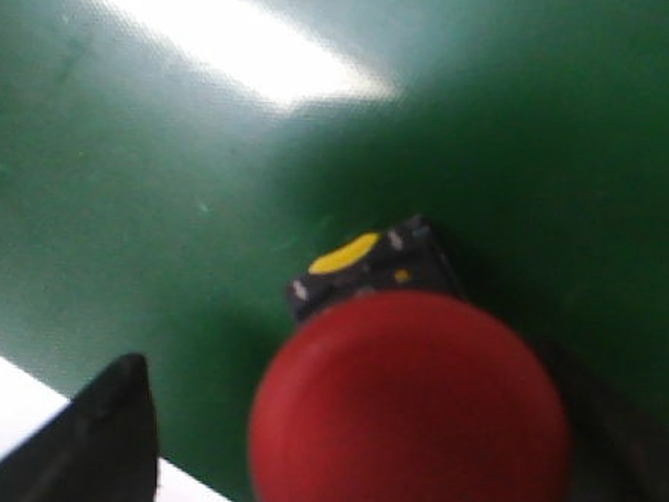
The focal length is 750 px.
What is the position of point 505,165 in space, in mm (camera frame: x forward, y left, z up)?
(158, -36, 18)

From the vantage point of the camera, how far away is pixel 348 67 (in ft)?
0.52

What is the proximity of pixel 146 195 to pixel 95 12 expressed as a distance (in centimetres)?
4.1

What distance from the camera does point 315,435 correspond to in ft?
0.29

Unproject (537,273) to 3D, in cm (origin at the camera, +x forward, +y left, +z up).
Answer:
(16.2, -4.3, -0.5)

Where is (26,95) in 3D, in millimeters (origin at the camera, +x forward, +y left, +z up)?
(164, 68, 34)

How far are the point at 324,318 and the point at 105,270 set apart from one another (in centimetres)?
8.9

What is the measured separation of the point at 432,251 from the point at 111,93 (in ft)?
0.26

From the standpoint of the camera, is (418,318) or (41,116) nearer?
(418,318)

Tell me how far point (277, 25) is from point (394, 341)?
0.09m

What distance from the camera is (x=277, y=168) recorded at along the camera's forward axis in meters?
0.16

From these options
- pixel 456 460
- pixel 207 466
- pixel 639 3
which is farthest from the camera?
pixel 207 466

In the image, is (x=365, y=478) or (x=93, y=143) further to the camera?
(x=93, y=143)

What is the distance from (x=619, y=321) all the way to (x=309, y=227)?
6.9 cm

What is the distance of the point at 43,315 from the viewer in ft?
0.56

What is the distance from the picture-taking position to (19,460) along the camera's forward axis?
85 mm

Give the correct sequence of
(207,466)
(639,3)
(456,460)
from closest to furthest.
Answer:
(456,460) < (639,3) < (207,466)

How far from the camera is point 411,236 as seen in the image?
0.14m

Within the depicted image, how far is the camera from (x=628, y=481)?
7.9 centimetres

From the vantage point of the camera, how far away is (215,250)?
0.545 ft

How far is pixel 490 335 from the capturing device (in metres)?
0.09

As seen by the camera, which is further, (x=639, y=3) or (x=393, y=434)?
(x=639, y=3)

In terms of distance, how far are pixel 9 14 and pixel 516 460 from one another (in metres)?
0.14
